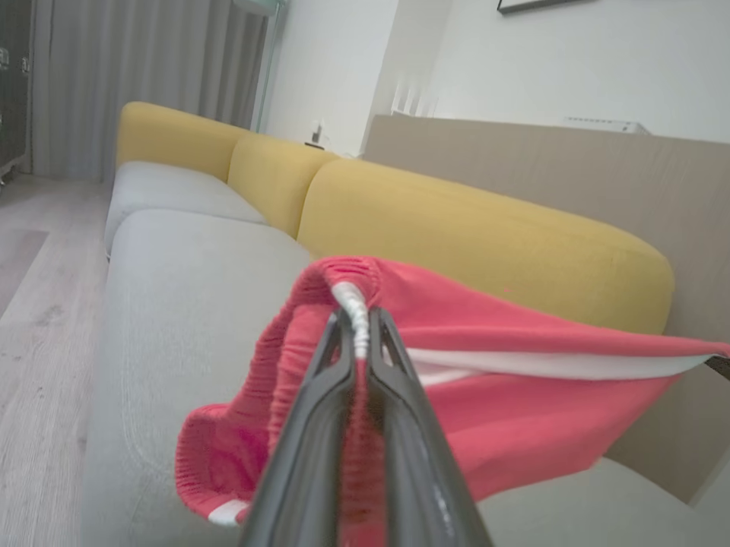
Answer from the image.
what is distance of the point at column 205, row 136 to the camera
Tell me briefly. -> 2.237 metres, roughly.
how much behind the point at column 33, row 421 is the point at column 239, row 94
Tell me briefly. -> by 2.316 metres
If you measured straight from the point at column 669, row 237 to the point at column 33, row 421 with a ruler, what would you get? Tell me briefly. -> 1.353 metres or so.
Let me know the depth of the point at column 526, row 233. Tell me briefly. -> 0.695 metres or so.
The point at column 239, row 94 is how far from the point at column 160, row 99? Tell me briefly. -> About 0.598 metres apart.
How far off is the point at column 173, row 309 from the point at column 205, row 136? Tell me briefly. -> Estimated: 1.955 metres.
